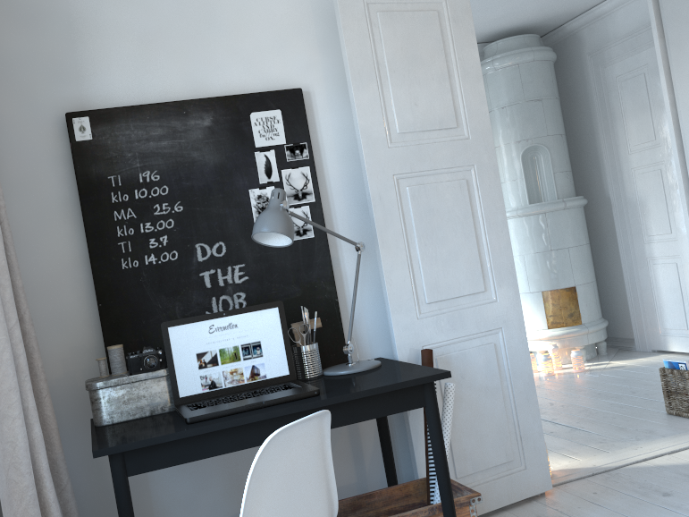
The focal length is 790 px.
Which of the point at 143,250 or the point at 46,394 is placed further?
the point at 143,250

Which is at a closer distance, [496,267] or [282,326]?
[282,326]

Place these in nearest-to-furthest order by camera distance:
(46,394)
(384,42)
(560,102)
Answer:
(46,394)
(384,42)
(560,102)

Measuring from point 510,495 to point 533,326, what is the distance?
3323 mm

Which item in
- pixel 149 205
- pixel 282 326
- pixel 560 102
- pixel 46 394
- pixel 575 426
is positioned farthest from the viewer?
pixel 560 102

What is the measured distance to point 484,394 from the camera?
3.41 meters

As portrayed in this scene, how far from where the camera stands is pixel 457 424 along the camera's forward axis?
3.33 m

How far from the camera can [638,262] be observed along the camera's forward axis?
21.3 feet

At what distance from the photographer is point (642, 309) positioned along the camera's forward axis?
21.4 feet

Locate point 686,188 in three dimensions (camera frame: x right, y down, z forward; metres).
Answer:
(1.81, -0.37, 4.27)

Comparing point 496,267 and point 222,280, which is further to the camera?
point 496,267

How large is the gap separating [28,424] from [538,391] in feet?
13.7

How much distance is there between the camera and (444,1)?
3.47 m

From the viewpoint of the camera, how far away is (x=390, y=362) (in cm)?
305

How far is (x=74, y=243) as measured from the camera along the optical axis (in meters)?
3.02

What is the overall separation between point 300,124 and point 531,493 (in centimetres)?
187

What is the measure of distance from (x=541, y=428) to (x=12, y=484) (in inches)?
88.8

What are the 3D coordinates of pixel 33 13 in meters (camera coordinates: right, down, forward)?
(-1.20, -0.94, 3.01)

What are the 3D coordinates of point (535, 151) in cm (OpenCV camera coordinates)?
(158, -88, 664)

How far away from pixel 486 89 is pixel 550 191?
3.34ft

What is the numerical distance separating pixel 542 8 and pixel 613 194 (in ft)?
5.33

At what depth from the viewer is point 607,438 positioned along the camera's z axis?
14.0 ft

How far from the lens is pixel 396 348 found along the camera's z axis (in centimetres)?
323
